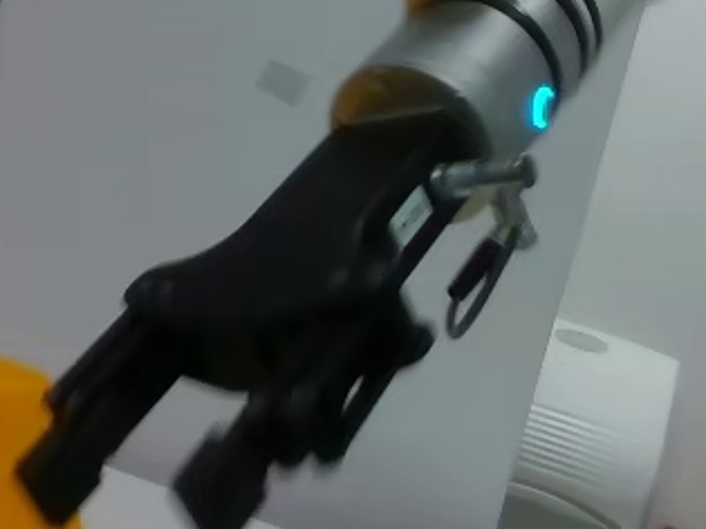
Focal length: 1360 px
The distance between the lens and the spot at (95, 81) is 87 cm.
The camera is separated from the spot at (648, 171) by 264 cm.
The depth gap between the spot at (146, 469) and the farther spot at (646, 431) is 167 cm.
The segment joining the spot at (669, 214) and the spot at (704, 364) has a length of 29 cm.
From where the picture was taken, the spot at (669, 214) is about 264 cm away.
The spot at (247, 200) sits 86 cm from the camera.
